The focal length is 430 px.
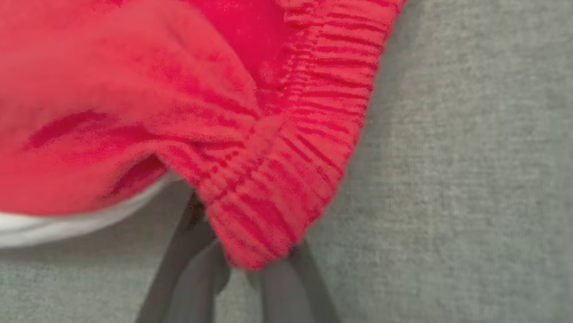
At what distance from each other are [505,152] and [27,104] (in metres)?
0.122

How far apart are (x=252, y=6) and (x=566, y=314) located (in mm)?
100

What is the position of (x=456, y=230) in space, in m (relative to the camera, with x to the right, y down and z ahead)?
(0.036, 0.015, 0.099)

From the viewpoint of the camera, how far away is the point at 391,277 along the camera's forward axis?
0.334ft

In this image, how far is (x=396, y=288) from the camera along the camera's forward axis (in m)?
0.101

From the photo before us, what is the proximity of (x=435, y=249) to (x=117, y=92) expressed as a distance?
8.4 cm

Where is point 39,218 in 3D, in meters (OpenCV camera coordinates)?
(-0.068, 0.016, 0.111)

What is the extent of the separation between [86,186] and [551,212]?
0.347 feet

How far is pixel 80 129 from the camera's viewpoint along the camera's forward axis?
11.1 cm

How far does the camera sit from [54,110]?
11.0cm

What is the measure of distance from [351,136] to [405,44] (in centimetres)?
3.0

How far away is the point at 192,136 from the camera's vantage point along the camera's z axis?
0.098 m

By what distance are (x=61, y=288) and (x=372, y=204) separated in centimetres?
10.2

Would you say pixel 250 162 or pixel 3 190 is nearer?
pixel 250 162

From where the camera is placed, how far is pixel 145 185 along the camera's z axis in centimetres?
10.6

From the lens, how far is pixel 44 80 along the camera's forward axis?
4.38 inches

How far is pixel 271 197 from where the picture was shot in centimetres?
8.7

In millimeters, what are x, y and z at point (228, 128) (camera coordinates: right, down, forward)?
(-14, -8, 100)

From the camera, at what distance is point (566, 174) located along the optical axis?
3.74 inches

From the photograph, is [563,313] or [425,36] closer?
[563,313]
